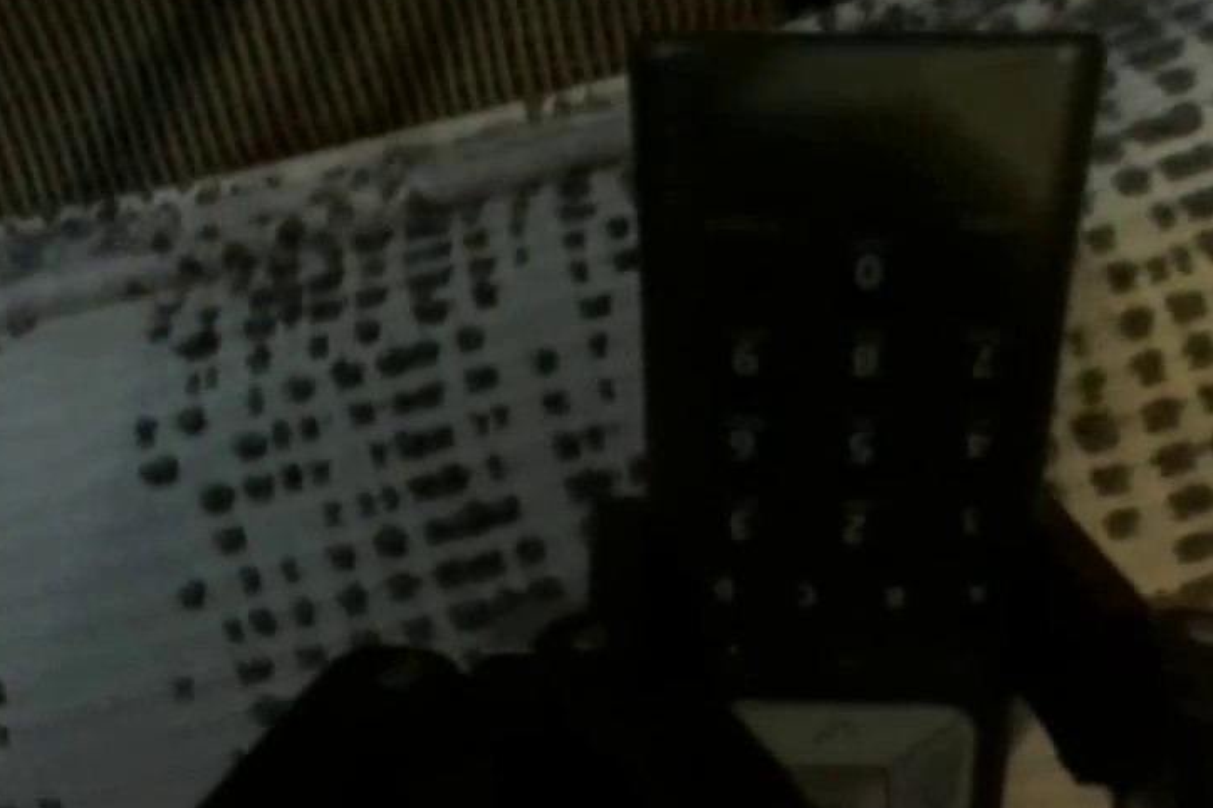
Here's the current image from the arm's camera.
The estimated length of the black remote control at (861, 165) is 78 millimeters.
